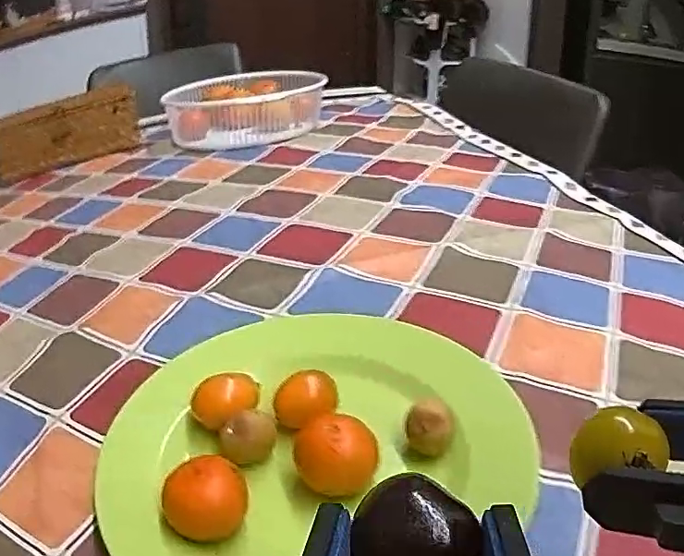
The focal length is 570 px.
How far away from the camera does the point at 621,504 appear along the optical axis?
4.63 inches

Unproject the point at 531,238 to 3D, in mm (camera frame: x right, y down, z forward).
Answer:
(174, -40, 507)

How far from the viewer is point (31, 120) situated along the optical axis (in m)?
0.79

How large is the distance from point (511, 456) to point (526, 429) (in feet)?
0.06

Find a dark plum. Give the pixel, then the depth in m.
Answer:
(416, 535), 0.108 m

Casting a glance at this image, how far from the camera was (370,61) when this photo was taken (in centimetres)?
239.2

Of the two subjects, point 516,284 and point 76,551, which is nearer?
point 76,551

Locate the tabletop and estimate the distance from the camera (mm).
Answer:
(607,295), 416 mm

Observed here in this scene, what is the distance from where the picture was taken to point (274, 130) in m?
0.84

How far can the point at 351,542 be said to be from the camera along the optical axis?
4.47 inches

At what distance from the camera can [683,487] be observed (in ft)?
0.35

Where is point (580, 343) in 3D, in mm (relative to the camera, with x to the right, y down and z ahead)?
(161, 41, 361)

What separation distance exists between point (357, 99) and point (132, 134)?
0.44 m

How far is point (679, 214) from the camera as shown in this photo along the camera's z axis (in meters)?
2.11

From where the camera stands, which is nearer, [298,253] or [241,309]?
[241,309]

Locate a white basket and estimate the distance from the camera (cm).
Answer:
(244, 107), 80.0 cm

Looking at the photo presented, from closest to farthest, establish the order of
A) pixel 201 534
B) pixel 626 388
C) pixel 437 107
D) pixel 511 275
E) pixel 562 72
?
pixel 201 534
pixel 626 388
pixel 511 275
pixel 437 107
pixel 562 72

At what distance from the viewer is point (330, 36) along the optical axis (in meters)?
2.35

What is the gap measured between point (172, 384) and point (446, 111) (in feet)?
2.43

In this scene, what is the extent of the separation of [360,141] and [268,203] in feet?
0.83

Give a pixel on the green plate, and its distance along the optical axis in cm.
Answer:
(478, 387), 29.8 cm
